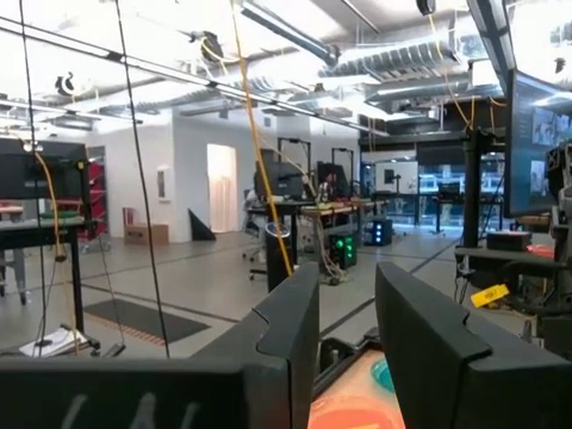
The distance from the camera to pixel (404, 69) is 483.6 cm.
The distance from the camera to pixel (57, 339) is 289.6 cm.
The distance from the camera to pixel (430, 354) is 6.9 cm.
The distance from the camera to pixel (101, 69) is 526.7 cm.
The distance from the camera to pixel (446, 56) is 446.6 cm.
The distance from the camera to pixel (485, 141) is 133.3 cm.
